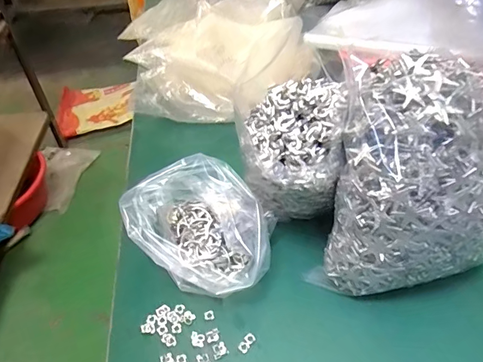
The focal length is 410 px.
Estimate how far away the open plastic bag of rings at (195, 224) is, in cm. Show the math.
Edges: (159, 170), (242, 290)
Real span ≈ 15.9 cm
Span in pixels = √((242 − 159)² + (290 − 170)²) = 146 px
Depth = focal length × real span ÷ span in pixels = 410 × 15.9 ÷ 146 = 44.7 cm
